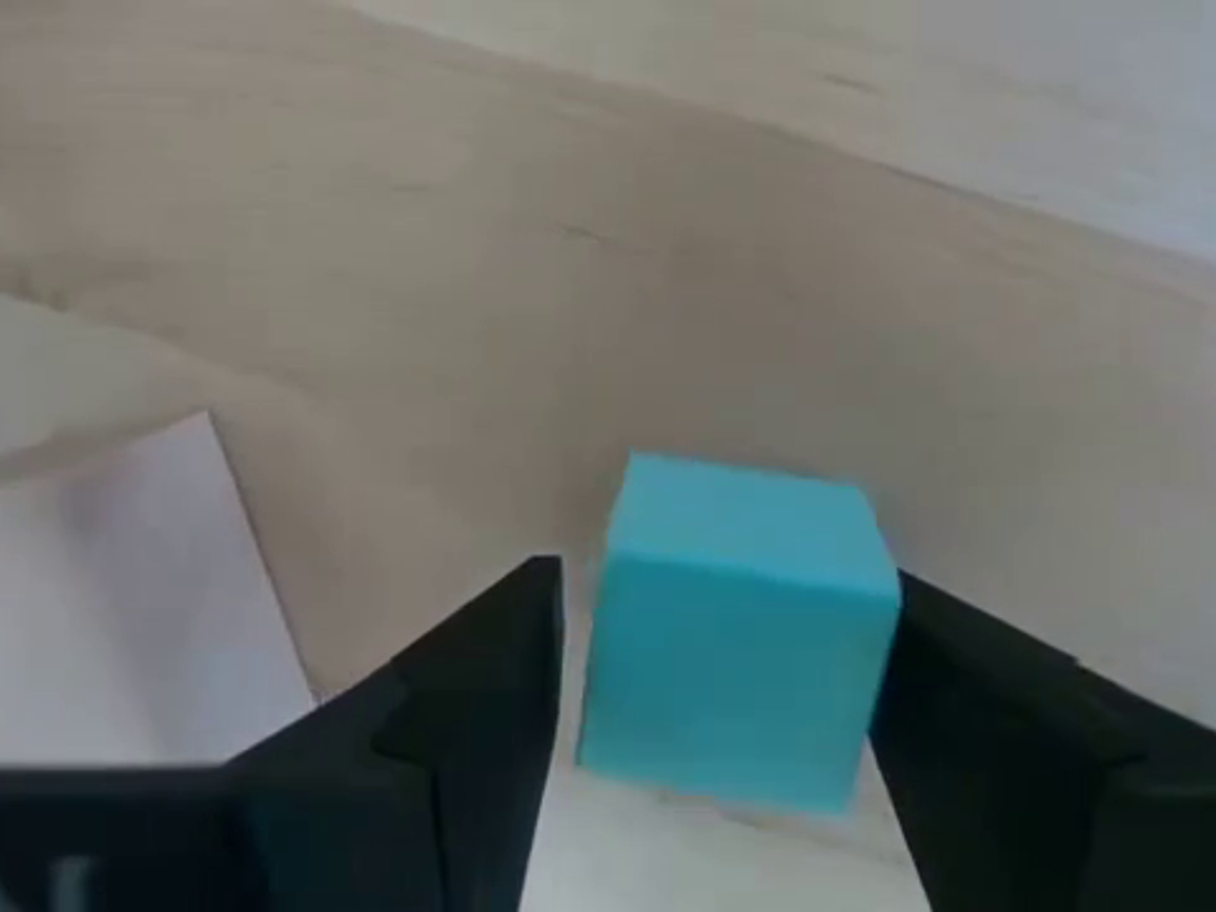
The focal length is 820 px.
(1) Always grabbing the leftmost remaining item in view, which of the teal block at (730,627) or the pale tan block at (74,596) gets picked second?
Solution: the teal block
(2) If I want to set a napkin beside the pale tan block at (74,596) on the side away from the teal block at (730,627), which side of the pale tan block at (74,596) is that in the image, right or left?
Solution: left
